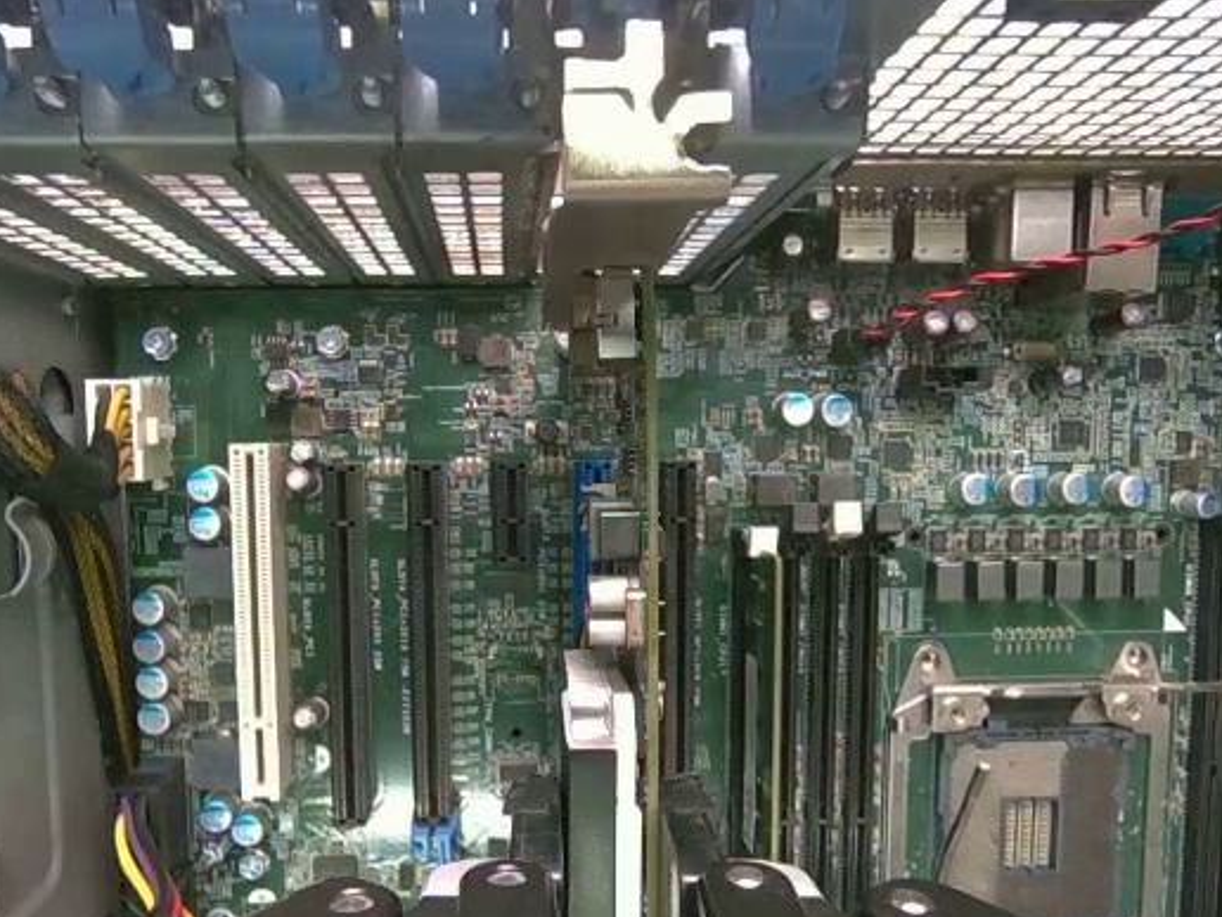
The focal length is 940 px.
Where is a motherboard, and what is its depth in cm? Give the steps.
Location: (929, 553)
Endpoints: (132, 537), (1195, 607)
Size in pixels = √((1195 − 132)² + (607 − 537)²) = 1065 px
Physical size ≈ 27.5 cm
Depth = focal length × physical size / size in pixels = 940 × 27.5 / 1065 = 24.3 cm
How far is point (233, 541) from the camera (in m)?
0.224
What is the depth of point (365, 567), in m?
0.232
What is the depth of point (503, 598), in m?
0.236
